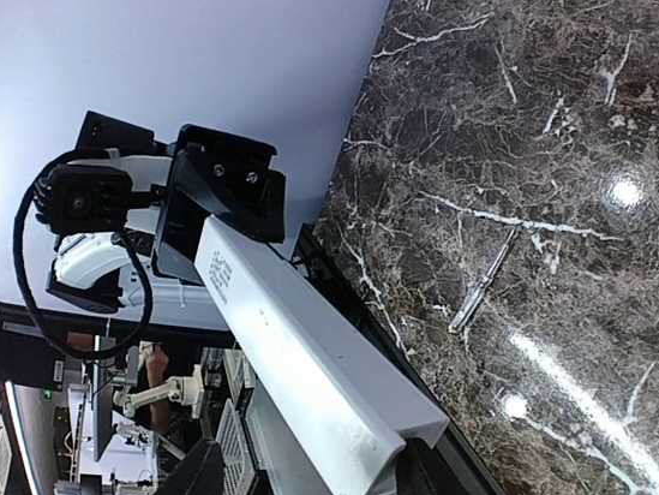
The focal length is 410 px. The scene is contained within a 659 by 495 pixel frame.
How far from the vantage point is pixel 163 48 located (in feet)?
1.940

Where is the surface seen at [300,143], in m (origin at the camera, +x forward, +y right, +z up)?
(0.742, -0.052, 0.191)

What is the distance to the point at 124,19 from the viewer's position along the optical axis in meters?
0.546

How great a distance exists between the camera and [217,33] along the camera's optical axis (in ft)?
2.002

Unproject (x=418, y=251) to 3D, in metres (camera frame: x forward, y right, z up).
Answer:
(0.497, 0.109, -0.005)

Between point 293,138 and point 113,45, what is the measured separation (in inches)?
14.33

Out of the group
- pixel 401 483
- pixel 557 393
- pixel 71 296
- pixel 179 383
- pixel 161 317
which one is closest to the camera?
pixel 401 483

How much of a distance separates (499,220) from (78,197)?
0.363m

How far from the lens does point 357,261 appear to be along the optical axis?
2.064 ft

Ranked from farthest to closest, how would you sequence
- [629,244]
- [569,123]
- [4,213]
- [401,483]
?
1. [4,213]
2. [569,123]
3. [629,244]
4. [401,483]

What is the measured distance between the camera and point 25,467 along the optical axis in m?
3.483

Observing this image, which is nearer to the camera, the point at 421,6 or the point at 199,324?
the point at 421,6

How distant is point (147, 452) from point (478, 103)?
4042mm

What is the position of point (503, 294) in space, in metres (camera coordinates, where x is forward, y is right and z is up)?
(0.371, 0.168, -0.045)

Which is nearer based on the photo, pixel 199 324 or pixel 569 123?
pixel 569 123

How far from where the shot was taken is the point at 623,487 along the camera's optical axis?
218mm

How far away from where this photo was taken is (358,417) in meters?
0.091

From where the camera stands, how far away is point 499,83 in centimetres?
40.1

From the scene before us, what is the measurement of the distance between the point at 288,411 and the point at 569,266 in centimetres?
29.1

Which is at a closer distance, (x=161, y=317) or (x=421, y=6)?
(x=421, y=6)

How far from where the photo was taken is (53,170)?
0.178 m

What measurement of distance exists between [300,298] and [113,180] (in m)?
0.137

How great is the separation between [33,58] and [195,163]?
58.3 cm
